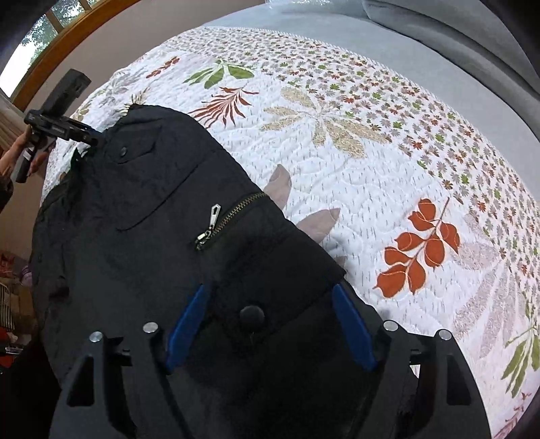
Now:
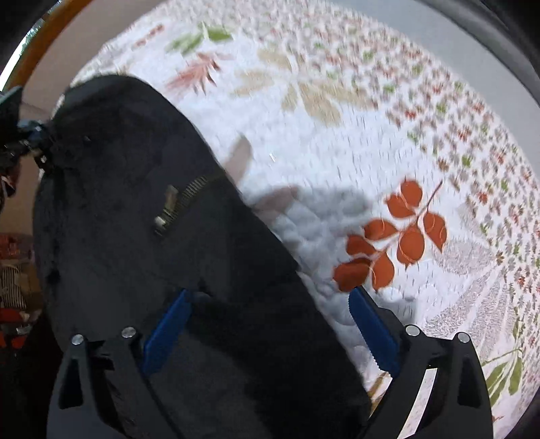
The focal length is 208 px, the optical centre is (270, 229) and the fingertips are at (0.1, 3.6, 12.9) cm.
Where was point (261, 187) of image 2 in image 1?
[303, 212]
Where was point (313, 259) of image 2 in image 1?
[358, 271]
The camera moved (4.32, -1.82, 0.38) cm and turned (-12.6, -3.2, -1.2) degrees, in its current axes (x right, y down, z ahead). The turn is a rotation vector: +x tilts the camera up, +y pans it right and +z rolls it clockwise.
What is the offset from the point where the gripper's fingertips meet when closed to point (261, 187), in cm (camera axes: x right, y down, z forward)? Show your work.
Same point in image 1: (303, 212)
Lens distortion: small
Corrected for the turn = (303, 212) rotated by (12.6, 3.2, 1.2) degrees = (318, 165)
Disparity in x = 318 - 261 = 57 px
Pixels from centre = 318 - 270 = 48 px
Depth = (focal length * move right - pixels from centre * move ahead) / disparity = (208 * 4.32 - 48 * 0.38) / 57 = (898.56 - 18.24) / 57 = 880.32 / 57 = 15.4 cm
Right of the camera = (x - centre x) * depth / focal length = (261 - 270) * 15.4 / 208 = -0.7 cm
Down from the camera = (y - centre y) * depth / focal length = (187 - 229) * 15.4 / 208 = -3.1 cm
Offset = (right, down, depth) - fingertips = (-0.7, -3.1, 15.4) - (0.1, 3.6, 12.9) = (-0.8, -6.7, 2.5) cm
Between the fingers? no
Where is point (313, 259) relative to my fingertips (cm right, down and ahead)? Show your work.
Same point in image 1: (358, 271)
Lens distortion: too large to triangulate
Estimated depth ≈ 13.5 cm
Right of the camera = (x - centre x) * depth / focal length = (313 - 270) * 13.5 / 208 = 2.8 cm
Down from the camera = (y - centre y) * depth / focal length = (259 - 229) * 13.5 / 208 = 1.9 cm
Offset = (right, down, depth) - fingertips = (2.8, 1.9, 13.5) - (0.1, 3.6, 12.9) = (2.7, -1.7, 0.6) cm
Between the fingers? maybe
